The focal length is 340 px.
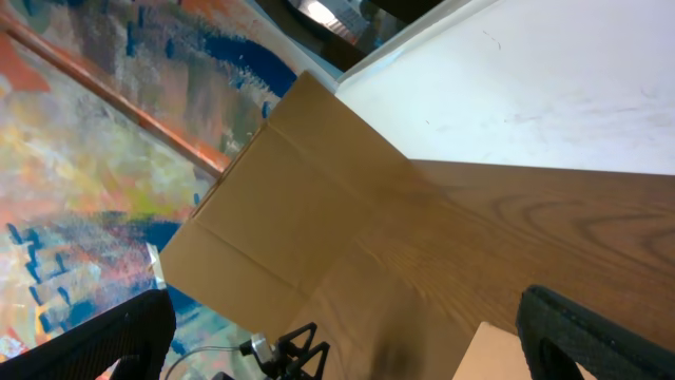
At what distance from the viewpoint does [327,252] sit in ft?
3.941

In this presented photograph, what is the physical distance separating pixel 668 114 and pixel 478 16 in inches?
9.96

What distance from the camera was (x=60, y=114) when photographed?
3.219ft

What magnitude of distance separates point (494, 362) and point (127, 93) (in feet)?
3.707

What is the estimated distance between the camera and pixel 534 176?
69.0cm

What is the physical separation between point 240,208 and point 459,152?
69.1cm

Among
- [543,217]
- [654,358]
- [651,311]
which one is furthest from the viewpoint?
[543,217]

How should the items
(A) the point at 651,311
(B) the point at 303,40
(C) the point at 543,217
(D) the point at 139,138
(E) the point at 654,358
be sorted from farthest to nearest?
(B) the point at 303,40 > (D) the point at 139,138 > (C) the point at 543,217 > (A) the point at 651,311 > (E) the point at 654,358

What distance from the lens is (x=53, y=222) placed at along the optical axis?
3.303ft

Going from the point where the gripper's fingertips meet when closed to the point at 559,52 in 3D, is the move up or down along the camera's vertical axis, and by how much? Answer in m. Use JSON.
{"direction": "up", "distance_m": 0.205}

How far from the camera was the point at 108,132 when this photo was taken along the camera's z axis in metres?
1.017

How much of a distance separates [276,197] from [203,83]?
0.427 metres

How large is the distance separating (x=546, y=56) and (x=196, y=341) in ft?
4.060

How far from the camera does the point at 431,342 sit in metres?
0.641

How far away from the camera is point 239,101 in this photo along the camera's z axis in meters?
1.100

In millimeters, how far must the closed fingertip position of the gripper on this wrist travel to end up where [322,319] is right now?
1007

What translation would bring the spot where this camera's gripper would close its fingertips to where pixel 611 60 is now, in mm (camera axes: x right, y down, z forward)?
(316, -181, 292)

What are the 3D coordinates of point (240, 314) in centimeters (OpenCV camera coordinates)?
(-32.0, 43.0, 117.0)

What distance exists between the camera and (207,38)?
105.2 cm

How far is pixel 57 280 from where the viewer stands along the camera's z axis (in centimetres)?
102.8

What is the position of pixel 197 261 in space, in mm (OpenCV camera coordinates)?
(-446, 238, 1113)

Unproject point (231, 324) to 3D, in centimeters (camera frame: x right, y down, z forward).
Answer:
(-35.5, 47.0, 117.6)

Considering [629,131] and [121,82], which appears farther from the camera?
[121,82]

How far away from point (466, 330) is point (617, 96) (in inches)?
16.57

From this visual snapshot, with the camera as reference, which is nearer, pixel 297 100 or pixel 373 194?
pixel 297 100

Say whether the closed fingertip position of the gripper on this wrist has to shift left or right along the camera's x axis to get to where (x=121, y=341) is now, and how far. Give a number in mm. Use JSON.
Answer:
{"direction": "left", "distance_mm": 45}
